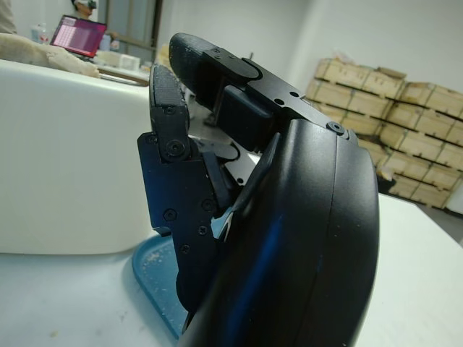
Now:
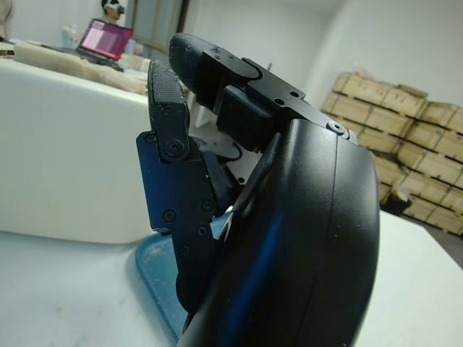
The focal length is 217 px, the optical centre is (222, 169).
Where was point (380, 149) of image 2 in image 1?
[362, 132]
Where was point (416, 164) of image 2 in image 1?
[398, 144]
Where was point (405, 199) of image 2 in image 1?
[389, 179]
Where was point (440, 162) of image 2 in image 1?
[420, 140]
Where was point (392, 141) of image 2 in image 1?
[374, 123]
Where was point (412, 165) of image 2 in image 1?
[395, 145]
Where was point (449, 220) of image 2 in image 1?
[432, 195]
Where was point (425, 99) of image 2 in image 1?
[404, 80]
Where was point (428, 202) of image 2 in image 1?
[411, 179]
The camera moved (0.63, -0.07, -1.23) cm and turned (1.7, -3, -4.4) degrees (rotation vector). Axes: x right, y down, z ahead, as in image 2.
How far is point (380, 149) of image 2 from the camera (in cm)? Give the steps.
Match in image 1: (362, 132)
Lens distortion: small
With the camera's turn undone = (362, 132) rotated by (-1.7, 3, 4.4) degrees = (380, 149)
Shift in x = 380 - 380 = 0 px, too small to triangulate
Estimated depth ≈ 309.2 cm
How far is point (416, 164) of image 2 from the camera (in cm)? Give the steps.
Match in image 1: (398, 144)
Lens distortion: small
With the camera's turn undone = (398, 144) rotated by (-1.7, 3, 4.4) degrees = (419, 164)
Shift in x = 419 - 416 = 3 px, too small to triangulate
Estimated depth ≈ 267.9 cm
